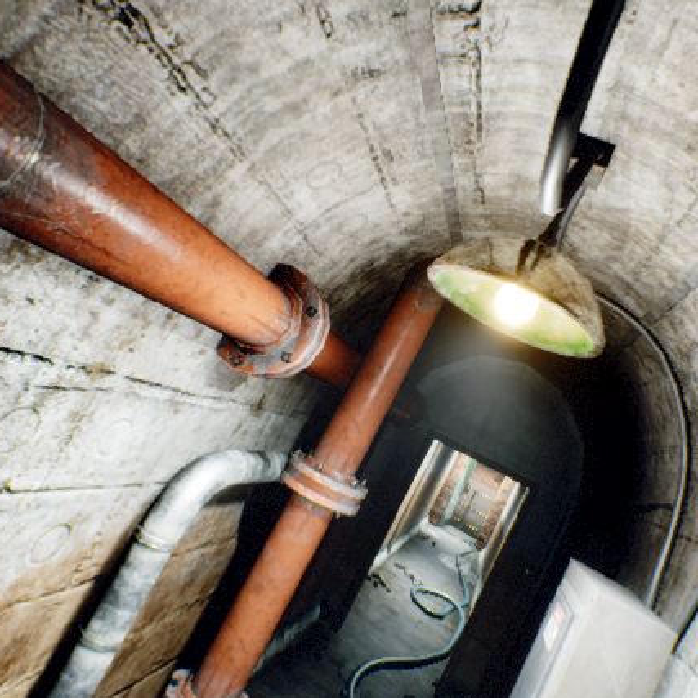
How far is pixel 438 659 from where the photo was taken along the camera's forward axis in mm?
5625

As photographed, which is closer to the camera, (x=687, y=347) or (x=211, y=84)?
(x=211, y=84)

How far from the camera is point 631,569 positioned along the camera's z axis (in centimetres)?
218

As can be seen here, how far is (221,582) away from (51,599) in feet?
4.15

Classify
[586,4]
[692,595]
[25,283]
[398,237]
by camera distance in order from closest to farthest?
[586,4], [25,283], [692,595], [398,237]

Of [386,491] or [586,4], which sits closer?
[586,4]

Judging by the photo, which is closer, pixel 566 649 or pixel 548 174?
pixel 548 174

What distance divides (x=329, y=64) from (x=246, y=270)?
0.55 m

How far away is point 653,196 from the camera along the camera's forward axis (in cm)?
138

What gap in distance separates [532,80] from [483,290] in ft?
1.83

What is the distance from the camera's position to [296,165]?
4.90 ft

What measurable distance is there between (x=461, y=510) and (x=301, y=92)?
60.9 ft

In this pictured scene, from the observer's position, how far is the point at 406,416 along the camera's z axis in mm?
4272

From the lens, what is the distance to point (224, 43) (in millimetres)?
1081

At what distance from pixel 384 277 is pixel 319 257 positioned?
0.54 metres

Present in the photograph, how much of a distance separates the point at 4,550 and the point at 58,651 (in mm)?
630

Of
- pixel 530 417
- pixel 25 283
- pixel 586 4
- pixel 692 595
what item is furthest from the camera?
pixel 530 417

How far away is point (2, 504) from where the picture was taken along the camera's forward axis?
1351 millimetres

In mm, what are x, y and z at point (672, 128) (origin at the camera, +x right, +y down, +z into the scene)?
(754, -515, 1126)

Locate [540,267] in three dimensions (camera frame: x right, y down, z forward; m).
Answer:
(0.43, -0.18, 1.11)

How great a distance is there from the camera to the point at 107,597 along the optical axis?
175cm

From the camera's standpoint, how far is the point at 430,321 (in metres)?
2.39

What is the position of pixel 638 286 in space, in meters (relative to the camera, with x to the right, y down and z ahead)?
(1.08, -0.23, 1.83)
